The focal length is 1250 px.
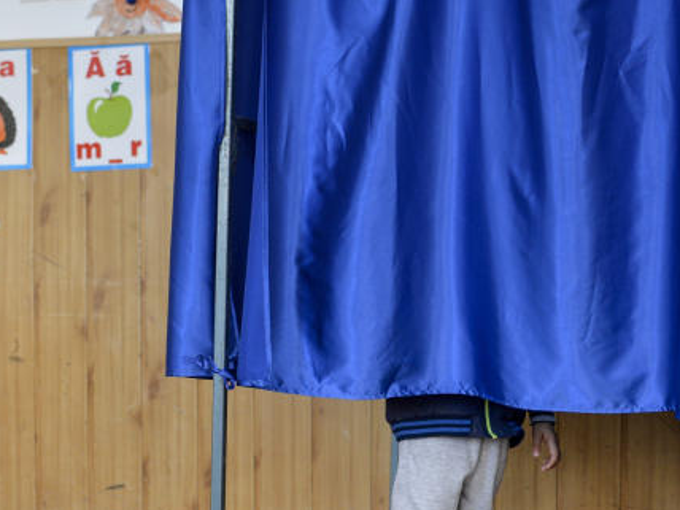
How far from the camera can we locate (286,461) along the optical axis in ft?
9.51

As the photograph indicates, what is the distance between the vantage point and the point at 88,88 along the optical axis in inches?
120

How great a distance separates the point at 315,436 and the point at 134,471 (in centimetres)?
47

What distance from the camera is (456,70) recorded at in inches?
79.1

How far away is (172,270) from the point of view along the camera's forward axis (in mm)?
2093

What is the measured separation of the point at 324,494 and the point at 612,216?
1.20 m

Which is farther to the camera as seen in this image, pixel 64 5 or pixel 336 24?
pixel 64 5

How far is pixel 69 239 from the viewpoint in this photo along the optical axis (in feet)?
10.1

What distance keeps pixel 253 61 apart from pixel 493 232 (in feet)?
1.67

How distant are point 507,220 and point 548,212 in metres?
0.07

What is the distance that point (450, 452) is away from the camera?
2.08m

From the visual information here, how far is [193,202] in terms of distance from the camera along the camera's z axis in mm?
2083

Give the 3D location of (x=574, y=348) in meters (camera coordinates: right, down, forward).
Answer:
(0.36, 0.15, 1.95)

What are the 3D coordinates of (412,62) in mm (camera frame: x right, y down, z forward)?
(116, -309, 2038)

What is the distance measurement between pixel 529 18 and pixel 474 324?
493mm

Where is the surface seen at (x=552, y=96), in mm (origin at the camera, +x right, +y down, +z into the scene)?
(332, -248, 1977)

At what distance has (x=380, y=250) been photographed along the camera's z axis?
2.02m

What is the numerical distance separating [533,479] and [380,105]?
3.58ft

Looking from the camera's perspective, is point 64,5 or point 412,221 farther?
point 64,5

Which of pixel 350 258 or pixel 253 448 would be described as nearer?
pixel 350 258

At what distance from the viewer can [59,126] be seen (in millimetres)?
3068
